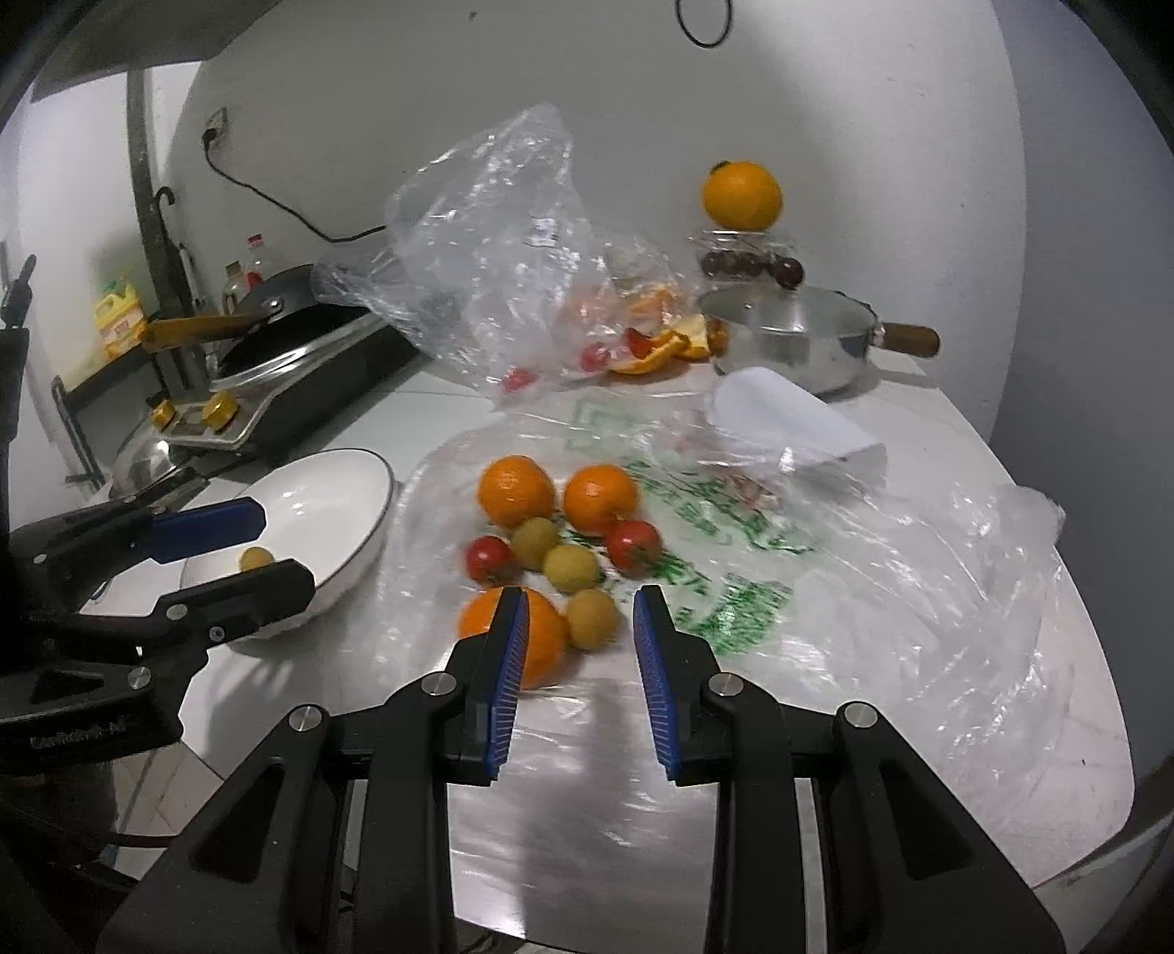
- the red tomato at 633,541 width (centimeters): 2.6
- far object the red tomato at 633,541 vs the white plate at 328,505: white plate
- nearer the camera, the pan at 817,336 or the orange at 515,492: orange
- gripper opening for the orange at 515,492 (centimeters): 4.1
